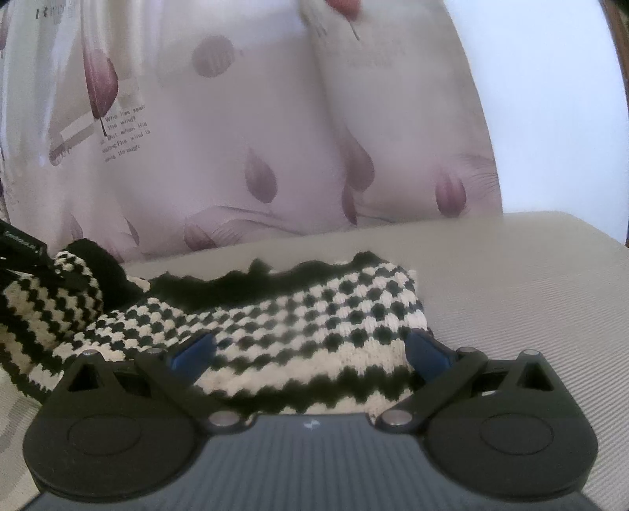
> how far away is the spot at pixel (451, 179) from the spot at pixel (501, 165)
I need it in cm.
10 centimetres.
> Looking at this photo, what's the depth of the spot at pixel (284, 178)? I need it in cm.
43 centimetres.
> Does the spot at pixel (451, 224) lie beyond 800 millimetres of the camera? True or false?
False.
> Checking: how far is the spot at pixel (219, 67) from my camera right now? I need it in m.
0.36 metres.
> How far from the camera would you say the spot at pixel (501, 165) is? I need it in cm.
37 centimetres.
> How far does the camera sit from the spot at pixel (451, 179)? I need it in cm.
38 centimetres.
